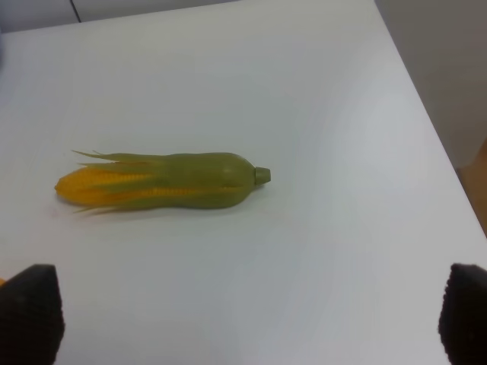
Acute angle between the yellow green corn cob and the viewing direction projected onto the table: 83°
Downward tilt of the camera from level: 54°
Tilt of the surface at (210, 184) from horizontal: 56°
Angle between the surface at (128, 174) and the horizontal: 13°
